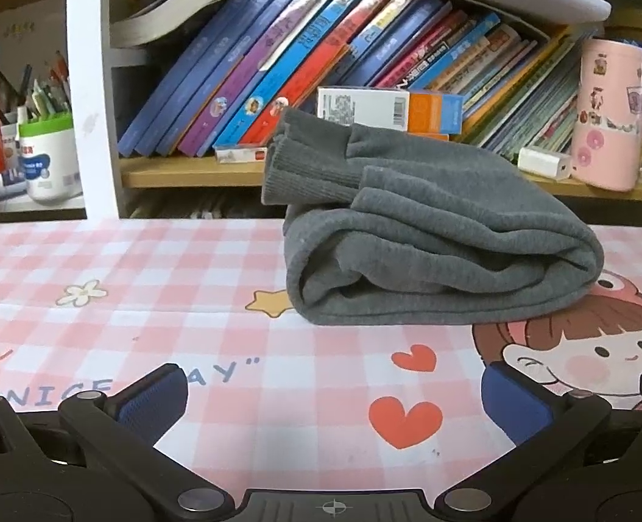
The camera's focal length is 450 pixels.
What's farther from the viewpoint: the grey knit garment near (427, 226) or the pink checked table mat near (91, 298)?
The pink checked table mat is the farther one.
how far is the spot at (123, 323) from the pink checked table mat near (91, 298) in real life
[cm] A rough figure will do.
Looks like 5 cm.
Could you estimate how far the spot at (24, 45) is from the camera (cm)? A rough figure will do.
60 cm.
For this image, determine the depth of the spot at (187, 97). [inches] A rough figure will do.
Approximately 18 in.
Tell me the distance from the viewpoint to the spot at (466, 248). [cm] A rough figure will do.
25 cm.
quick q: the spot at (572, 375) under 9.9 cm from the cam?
no
